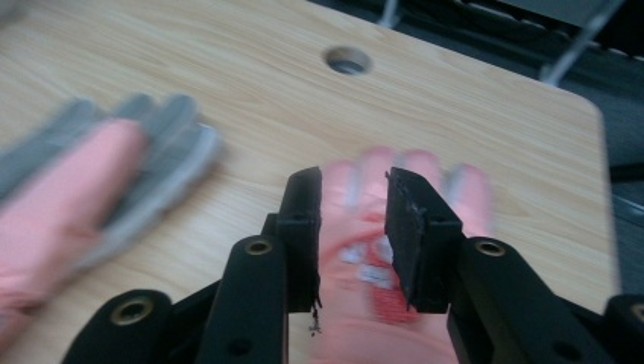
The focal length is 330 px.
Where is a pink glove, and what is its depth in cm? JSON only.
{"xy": [52, 220], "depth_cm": 15.6}
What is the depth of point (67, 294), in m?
0.179
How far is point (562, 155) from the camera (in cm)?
28.6
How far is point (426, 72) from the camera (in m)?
0.338
